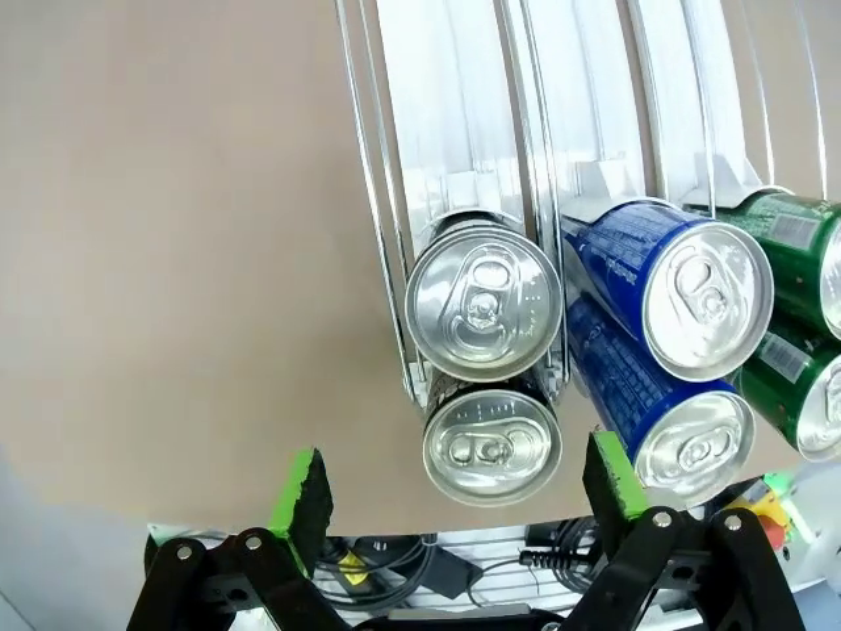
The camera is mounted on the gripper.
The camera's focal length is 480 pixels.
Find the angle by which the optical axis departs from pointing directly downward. around 18 deg
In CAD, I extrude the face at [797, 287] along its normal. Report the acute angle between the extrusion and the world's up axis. around 90 deg
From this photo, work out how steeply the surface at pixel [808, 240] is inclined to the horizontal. around 87 deg
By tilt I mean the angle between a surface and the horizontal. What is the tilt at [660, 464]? around 4 deg
